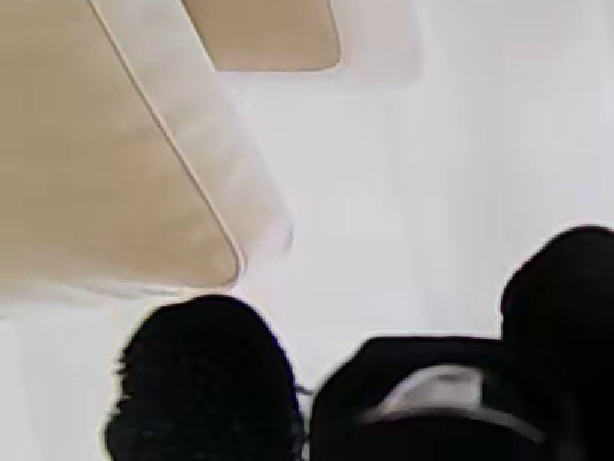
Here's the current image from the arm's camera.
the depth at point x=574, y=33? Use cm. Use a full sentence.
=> The depth of point x=574, y=33 is 51.0 cm.
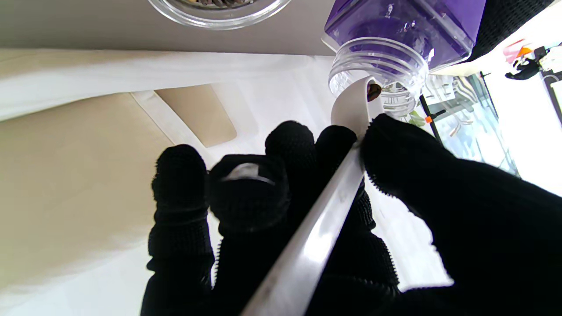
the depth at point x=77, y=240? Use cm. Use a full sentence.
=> The depth of point x=77, y=240 is 27.3 cm.
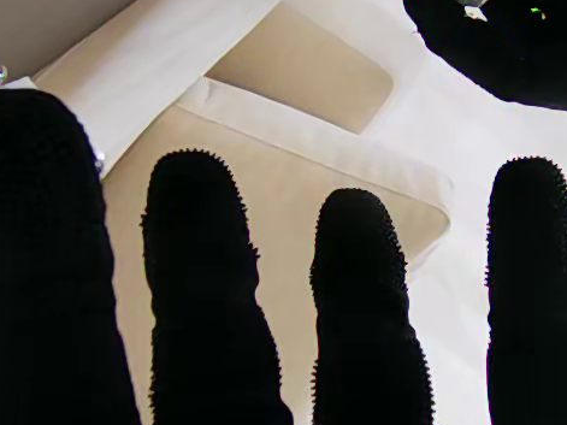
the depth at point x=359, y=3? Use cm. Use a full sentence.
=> The depth of point x=359, y=3 is 53.6 cm.
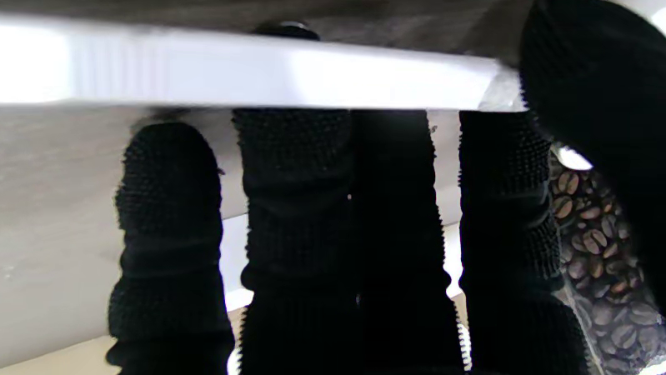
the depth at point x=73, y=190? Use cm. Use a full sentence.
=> The depth of point x=73, y=190 is 11.2 cm.
